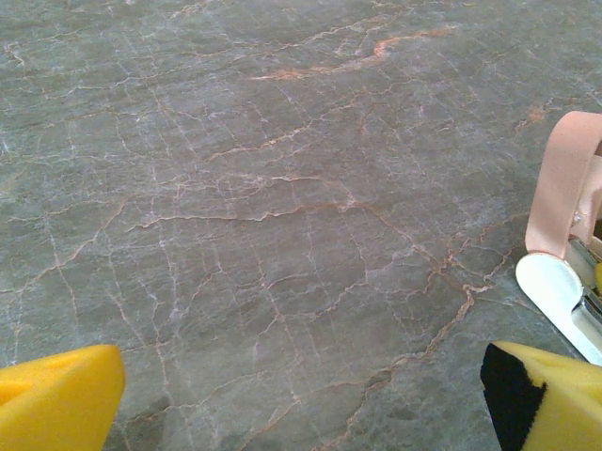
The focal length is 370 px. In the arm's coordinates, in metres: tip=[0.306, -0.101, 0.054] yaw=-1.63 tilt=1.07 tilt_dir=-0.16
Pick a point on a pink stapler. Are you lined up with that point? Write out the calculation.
Pink stapler: pixel (565, 188)
Where the gripper would land, going straight down: (281, 396)
Offset right in the picture ≈ 0.100 m
Offset up in the picture ≈ 0.066 m
Picture right, in the arm's axes = (cos(yaw), sin(yaw)) = (cos(-1.63), sin(-1.63)) = (-0.059, -0.998)
Picture up, in the arm's axes = (-sin(yaw), cos(yaw)) = (0.998, -0.059)
Move = offset right × picture right + offset up × picture up = 0.100 × (-0.059, -0.998) + 0.066 × (0.998, -0.059) = (0.060, -0.104) m
Goal = tip + move = (0.306, -0.101) + (0.060, -0.104) = (0.366, -0.205) m
Distance to move = √(0.060² + (-0.104)²) = 0.120 m
Lined up (within 0.02 m)? 0.120 ≥ 0.02, so no
